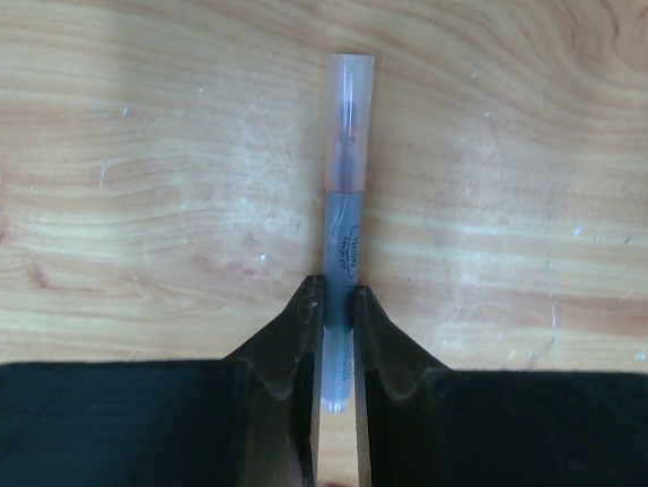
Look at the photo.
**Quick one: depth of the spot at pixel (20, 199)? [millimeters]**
Around 152 mm.

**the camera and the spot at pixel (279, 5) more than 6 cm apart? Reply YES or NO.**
YES.

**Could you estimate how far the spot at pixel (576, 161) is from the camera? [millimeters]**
Around 135 mm.

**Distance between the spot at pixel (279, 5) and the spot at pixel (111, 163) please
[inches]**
Around 2.9 in.

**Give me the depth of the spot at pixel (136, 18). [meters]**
Around 0.131 m.

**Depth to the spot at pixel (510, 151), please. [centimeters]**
Around 13.6 cm.

